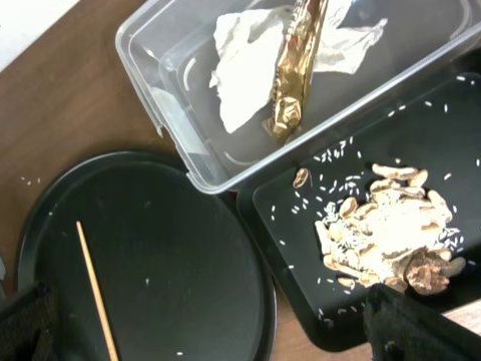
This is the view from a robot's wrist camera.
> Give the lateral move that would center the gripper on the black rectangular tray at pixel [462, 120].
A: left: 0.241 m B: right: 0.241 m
B
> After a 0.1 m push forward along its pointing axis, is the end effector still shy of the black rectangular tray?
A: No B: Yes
B
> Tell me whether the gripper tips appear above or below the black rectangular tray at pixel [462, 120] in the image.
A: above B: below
B
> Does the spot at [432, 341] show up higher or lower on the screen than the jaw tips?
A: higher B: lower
B
